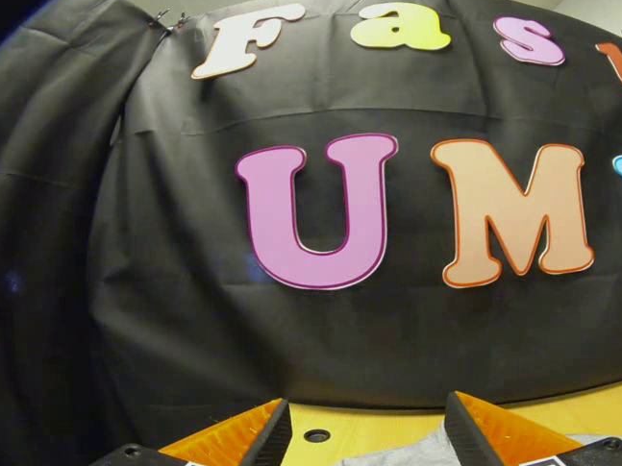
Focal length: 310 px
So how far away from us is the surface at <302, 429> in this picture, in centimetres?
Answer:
Approximately 49.0 cm.
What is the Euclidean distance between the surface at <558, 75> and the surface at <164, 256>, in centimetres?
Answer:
approx 102.4 cm
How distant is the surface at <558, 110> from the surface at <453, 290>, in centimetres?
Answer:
Estimated: 51.1 cm.
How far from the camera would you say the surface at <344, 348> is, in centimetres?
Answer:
55.0 cm.
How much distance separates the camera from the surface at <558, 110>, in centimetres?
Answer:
Somewhere near 45.6 cm.
